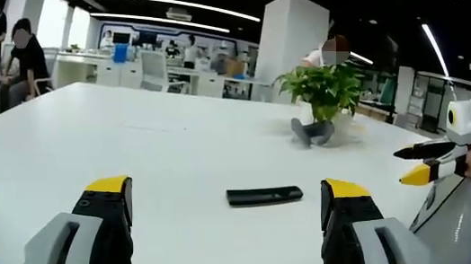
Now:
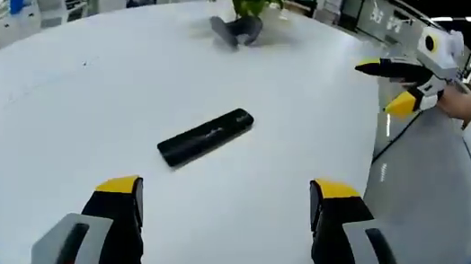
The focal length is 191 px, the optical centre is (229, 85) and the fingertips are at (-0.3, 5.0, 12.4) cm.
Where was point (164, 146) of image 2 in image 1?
[231, 193]
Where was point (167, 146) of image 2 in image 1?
[234, 193]
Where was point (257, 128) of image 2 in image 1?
[304, 201]
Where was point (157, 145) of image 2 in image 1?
[227, 191]
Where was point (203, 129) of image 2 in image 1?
[264, 191]
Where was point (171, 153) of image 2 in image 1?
[235, 199]
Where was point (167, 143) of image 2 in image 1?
[235, 191]
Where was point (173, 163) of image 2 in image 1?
[234, 204]
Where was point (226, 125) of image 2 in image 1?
[281, 193]
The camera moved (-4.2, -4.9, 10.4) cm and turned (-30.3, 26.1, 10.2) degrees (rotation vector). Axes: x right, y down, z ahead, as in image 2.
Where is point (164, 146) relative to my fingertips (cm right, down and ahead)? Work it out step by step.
In image 1: (231, 193)
Lens distortion: too large to triangulate
Estimated depth ≈ 22.3 cm
Right of the camera ≈ -8.3 cm
Down from the camera ≈ 7.8 cm
From the fingertips = (right, down, depth) − fingertips = (-8.3, 7.8, 22.3) − (-0.3, 5.0, 12.4) = (-8.0, 2.8, 9.9) cm
Between the fingers? no
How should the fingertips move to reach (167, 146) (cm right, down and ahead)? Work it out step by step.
In image 1: (234, 193)
Lens distortion: too large to triangulate
Estimated depth ≈ 22.4 cm
Right of the camera ≈ -7.9 cm
Down from the camera ≈ 7.8 cm
From the fingertips = (right, down, depth) − fingertips = (-7.9, 7.8, 22.4) − (-0.3, 5.0, 12.4) = (-7.6, 2.8, 10.0) cm
Between the fingers? no
